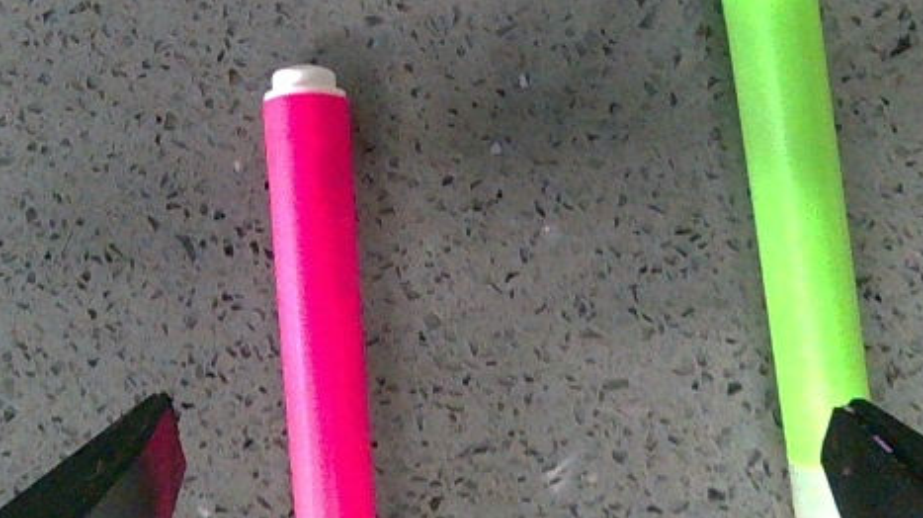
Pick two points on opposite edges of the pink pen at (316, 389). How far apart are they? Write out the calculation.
Actual size: about 1.5 cm
Edge pixels: (284, 392), (365, 385)
Apparent size = sqrt((365 - 284)^2 + (392 - 385)^2) = 81 px
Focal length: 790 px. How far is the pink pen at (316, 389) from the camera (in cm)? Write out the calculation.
Distance = focal length * actual size / apparent size = 790 * 1.5 / 81 = 14.6 cm
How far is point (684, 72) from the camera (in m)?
0.145
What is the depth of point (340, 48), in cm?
15.1
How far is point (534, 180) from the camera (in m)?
0.148
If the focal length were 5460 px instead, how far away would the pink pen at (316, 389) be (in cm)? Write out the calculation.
Distance = focal length * actual size / apparent size = 5460 * 1.5 / 81 = 101.1 cm
